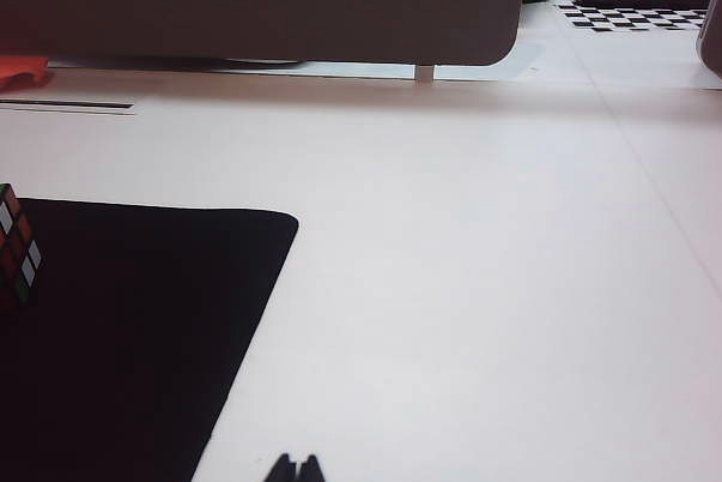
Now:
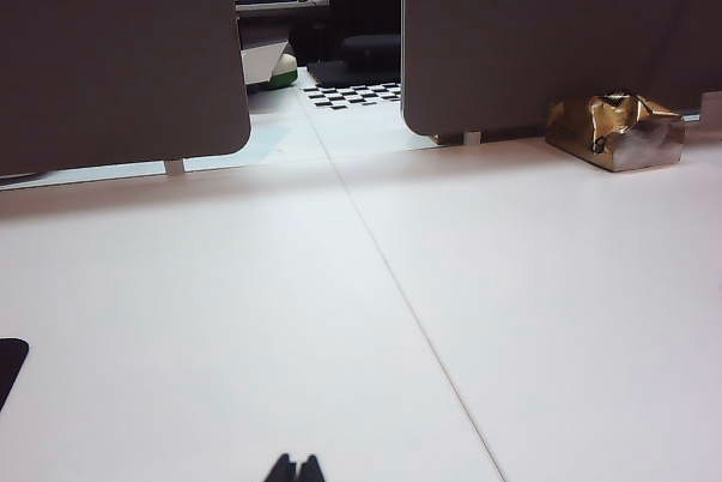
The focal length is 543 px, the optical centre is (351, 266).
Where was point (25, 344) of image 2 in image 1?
[295, 221]
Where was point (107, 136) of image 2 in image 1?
[369, 31]
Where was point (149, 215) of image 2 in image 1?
[399, 118]
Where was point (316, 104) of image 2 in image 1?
[575, 24]
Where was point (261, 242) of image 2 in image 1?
[518, 165]
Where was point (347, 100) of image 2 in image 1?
[612, 22]
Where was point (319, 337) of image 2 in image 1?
[591, 279]
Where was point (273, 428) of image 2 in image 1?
[543, 363]
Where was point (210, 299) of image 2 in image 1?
[466, 214]
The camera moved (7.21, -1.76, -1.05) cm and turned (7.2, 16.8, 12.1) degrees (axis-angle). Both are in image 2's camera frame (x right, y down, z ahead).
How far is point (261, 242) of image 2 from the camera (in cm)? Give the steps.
In image 1: (518, 165)
Lens distortion: small
With the camera's turn undone = (518, 165) rotated by (-7.2, -16.8, -12.1) degrees = (337, 222)
Parallax in x = 337 - 261 = 76 px
Pixels from centre = 337 - 351 = -14 px
Depth = (focal length × move right - pixels from centre × move ahead) / parallax = (543 × 7.21 - (-14) × (-1.05)) / 76 = (3915.03 - 14.7) / 76 = 3900.33 / 76 = 51.3 cm
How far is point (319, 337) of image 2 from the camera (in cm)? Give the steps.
In image 1: (591, 279)
Lens distortion: small
With the camera's turn undone = (591, 279) rotated by (-7.2, -16.8, -12.1) degrees = (424, 313)
Parallax in x = 424 - 319 = 105 px
Pixels from centre = 424 - 351 = 73 px
Depth = (focal length × move right - pixels from centre × move ahead) / parallax = (543 × 7.21 - 73 × (-1.05)) / 105 = (3915.03 - (-76.65)) / 105 = 3991.68 / 105 = 38.0 cm
